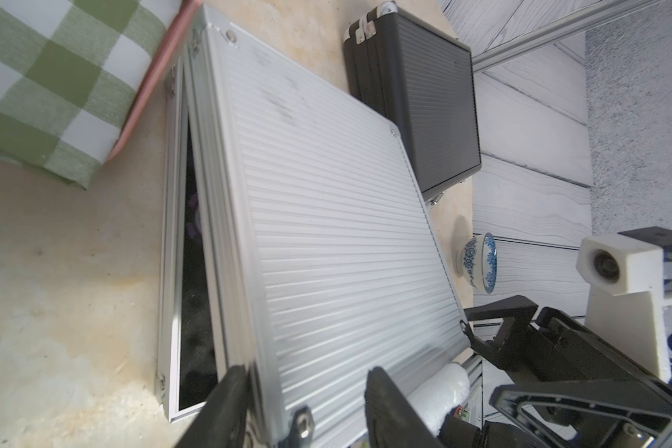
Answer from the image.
The gripper's remaining advance to be level with the silver lid at column 321, row 218 is 6.4 cm.
Relative to the jaws, the side-to-side position of the silver lid at column 321, row 218 is 1.1 cm right.
